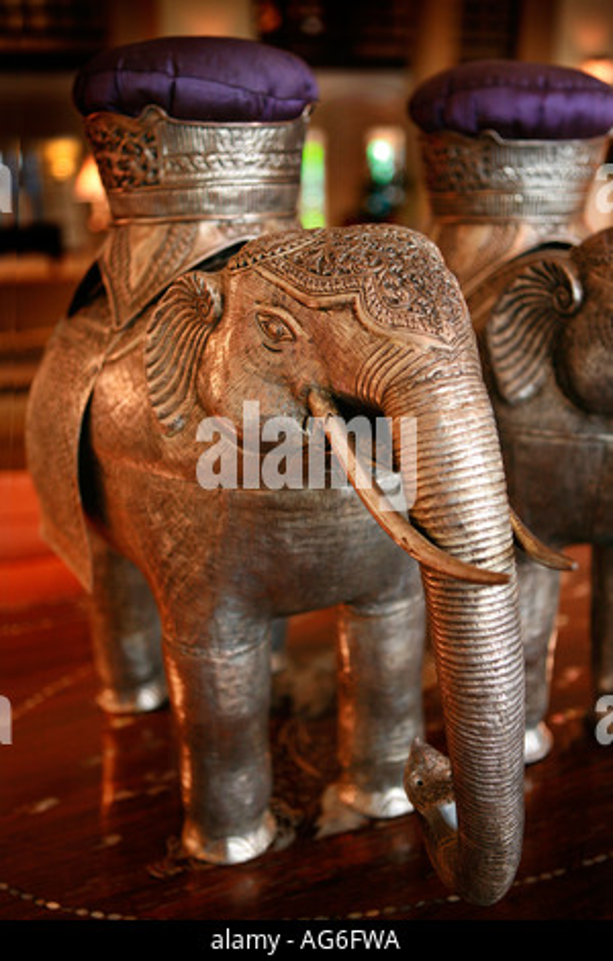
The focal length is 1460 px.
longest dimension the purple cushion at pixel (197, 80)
approx. 19.0 centimeters
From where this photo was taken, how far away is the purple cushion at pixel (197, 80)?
approx. 115.2 centimeters
